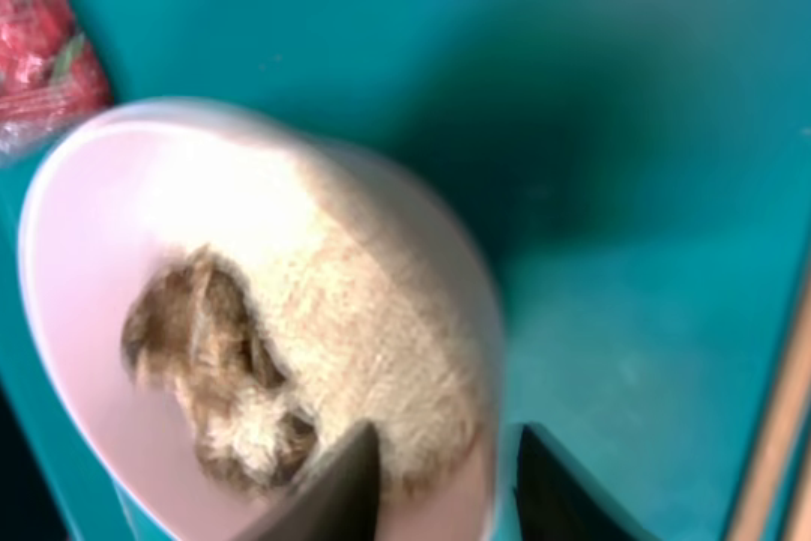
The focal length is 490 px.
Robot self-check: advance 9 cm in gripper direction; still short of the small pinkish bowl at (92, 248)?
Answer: No
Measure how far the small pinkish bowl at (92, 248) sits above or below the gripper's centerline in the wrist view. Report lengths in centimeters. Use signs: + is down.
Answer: -2.6
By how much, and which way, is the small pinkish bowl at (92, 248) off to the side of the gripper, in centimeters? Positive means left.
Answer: 8.8
